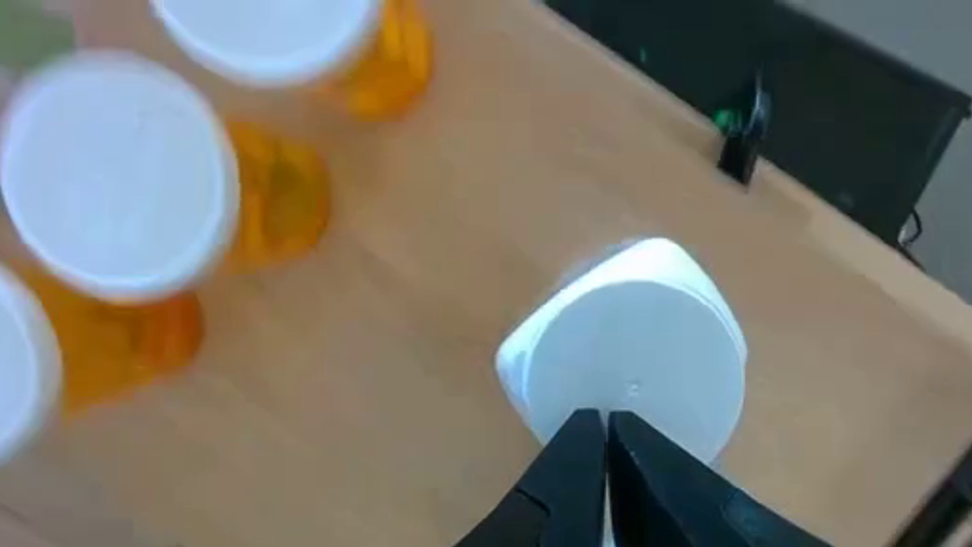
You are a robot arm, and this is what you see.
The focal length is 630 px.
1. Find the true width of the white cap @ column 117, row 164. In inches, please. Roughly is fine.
2 inches
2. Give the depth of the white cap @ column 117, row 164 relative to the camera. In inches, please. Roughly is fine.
5 inches
